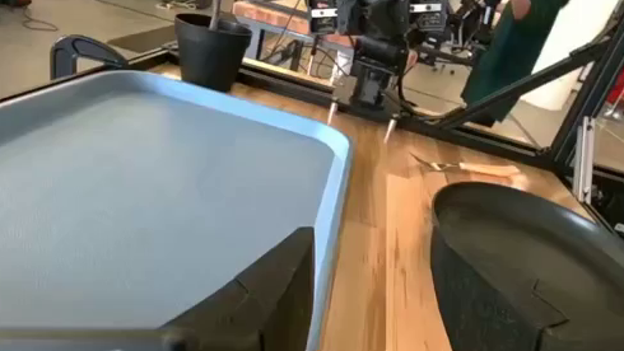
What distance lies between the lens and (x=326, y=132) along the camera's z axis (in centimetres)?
59.5

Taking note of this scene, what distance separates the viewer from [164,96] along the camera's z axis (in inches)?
24.17

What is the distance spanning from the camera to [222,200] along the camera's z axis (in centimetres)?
41.4

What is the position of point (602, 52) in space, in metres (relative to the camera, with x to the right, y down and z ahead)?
(0.474, -0.200, 0.634)

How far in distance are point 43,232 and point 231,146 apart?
0.235m

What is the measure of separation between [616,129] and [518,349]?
490.6cm

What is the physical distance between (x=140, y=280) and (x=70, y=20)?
420.7 cm

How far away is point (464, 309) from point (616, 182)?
0.823 m

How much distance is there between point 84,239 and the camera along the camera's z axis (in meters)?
0.326

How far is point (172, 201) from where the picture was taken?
39.4 centimetres

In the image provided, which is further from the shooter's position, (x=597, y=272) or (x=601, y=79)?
(x=601, y=79)

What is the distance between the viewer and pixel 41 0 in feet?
13.400

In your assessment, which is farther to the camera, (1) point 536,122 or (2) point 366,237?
(1) point 536,122

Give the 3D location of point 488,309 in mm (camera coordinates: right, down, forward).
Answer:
(32, 24, 72)

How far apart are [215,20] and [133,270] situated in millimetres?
471

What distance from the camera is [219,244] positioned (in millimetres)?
355

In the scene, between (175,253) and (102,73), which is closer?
(175,253)

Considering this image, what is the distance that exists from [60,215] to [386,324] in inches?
10.77

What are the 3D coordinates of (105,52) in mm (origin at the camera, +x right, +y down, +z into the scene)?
(-297, -177, 612)

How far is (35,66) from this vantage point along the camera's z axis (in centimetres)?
286.9

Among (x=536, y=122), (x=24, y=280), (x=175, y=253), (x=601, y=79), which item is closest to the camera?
(x=24, y=280)

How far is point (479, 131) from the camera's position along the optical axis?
30.10 inches

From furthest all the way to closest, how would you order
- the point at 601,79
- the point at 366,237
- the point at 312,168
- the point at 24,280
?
the point at 601,79
the point at 312,168
the point at 366,237
the point at 24,280
